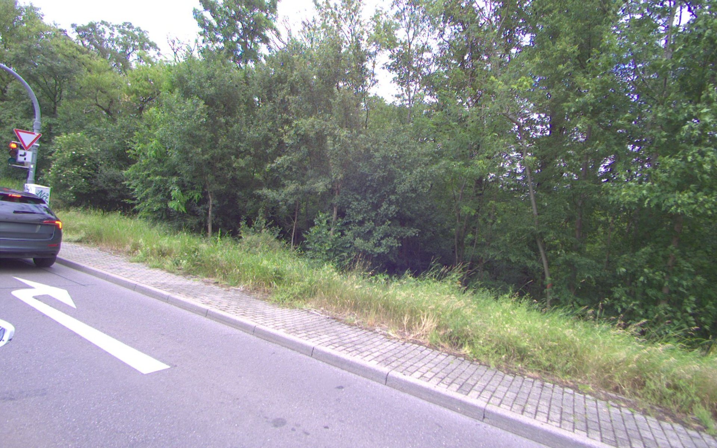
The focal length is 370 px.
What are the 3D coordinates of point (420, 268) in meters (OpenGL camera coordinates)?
(2.35, -1.30, -14.39)

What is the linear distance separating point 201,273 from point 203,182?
864 cm

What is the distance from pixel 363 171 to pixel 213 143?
7157 millimetres

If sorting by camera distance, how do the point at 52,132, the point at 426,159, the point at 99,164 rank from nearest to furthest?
the point at 426,159
the point at 99,164
the point at 52,132

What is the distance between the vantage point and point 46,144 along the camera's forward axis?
65.1 feet

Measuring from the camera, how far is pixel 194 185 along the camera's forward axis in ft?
59.4

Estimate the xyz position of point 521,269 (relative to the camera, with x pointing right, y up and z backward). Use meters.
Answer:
(6.10, -1.29, -13.93)

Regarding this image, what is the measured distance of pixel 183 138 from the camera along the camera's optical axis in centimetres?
1403

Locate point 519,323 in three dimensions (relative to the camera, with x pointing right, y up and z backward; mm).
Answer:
(2468, -1324, -5698)

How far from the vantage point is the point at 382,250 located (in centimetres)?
1087

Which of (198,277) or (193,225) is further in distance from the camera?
(193,225)

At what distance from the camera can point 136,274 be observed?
7376mm

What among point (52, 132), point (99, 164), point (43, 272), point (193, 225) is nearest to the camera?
point (43, 272)

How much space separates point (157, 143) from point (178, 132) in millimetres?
2696

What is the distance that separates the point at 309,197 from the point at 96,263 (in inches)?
290

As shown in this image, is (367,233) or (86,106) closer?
(367,233)

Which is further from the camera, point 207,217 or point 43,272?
point 207,217

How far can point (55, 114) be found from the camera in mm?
22122

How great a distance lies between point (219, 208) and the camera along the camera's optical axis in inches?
637

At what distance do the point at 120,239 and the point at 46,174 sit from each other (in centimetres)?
1563

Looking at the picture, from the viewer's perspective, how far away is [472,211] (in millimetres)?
11822

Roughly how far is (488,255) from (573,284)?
3.79 metres

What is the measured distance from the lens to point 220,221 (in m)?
15.9
